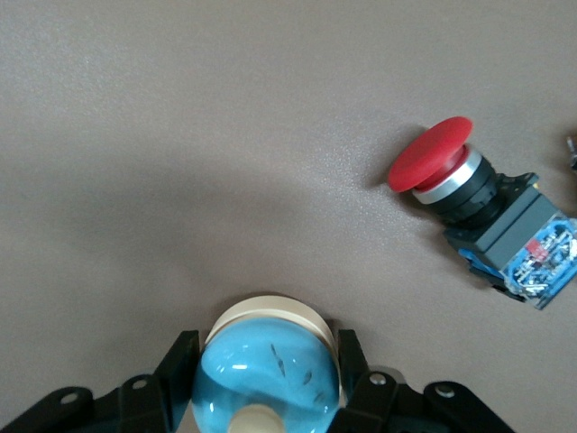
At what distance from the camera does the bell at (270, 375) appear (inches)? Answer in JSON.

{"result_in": 5.0}

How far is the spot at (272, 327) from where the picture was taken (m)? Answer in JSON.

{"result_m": 0.136}

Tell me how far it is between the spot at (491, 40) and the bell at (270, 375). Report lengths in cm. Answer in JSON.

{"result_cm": 16.9}

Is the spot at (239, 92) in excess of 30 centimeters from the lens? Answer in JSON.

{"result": false}

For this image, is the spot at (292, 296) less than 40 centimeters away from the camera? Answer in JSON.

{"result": true}

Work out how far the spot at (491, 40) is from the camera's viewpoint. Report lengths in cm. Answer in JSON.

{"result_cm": 15.3}

